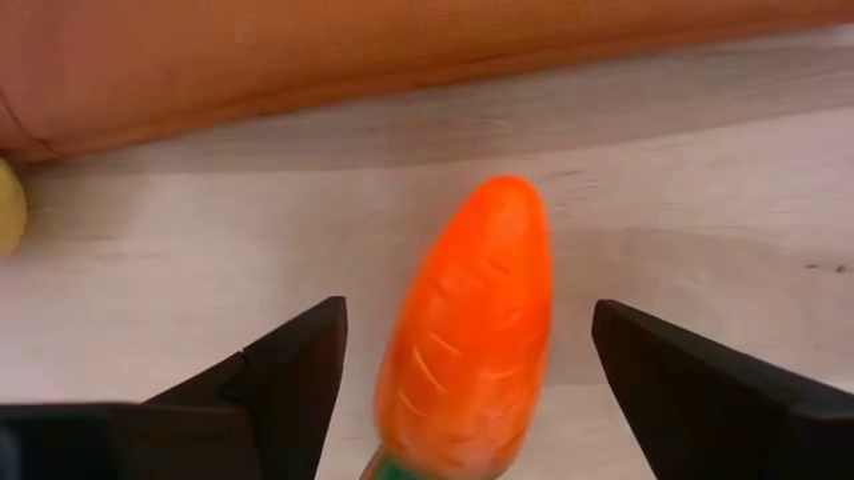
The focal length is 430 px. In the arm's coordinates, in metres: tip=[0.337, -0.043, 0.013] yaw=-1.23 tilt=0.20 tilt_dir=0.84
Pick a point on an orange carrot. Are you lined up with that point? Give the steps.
Orange carrot: at (466, 327)
Where the gripper would land: (468, 317)
Gap right in the image ~ 0.000 m
Gap up in the image ~ 0.002 m
Image right, in the arm's axes = (cos(yaw), sin(yaw)) = (cos(-1.23), sin(-1.23)) = (0.334, -0.942)
Image up, in the arm's axes = (-sin(yaw), cos(yaw)) = (0.942, 0.334)
Move = gap right * image right + gap up * image up = 0.000 * (0.334, -0.942) + 0.002 * (0.942, 0.334) = (0.002, 0.001) m
Goal = tip + move = (0.337, -0.043) + (0.002, 0.001) = (0.339, -0.042) m
Distance to move = sqrt(0.002**2 + 0.001**2) = 0.002 m
Lined up (within 0.02 m)? 0.002 < 0.02, so yes
